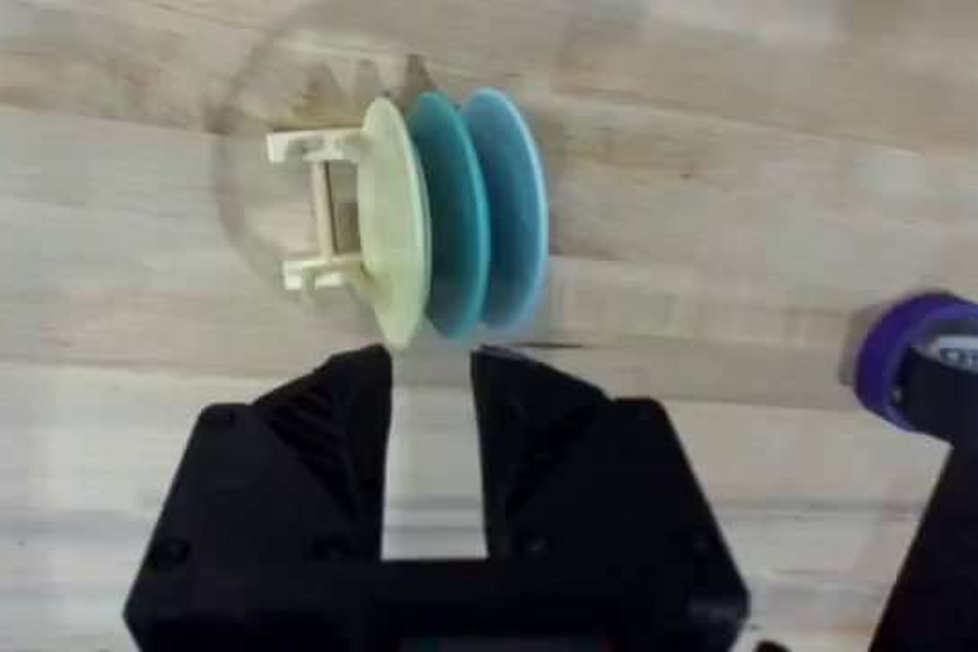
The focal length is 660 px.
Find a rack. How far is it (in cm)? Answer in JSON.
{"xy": [323, 209], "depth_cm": 35.9}
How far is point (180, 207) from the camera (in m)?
0.353
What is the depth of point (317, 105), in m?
0.348
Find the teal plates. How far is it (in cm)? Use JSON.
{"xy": [471, 200], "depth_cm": 26.3}
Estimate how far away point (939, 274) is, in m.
0.454
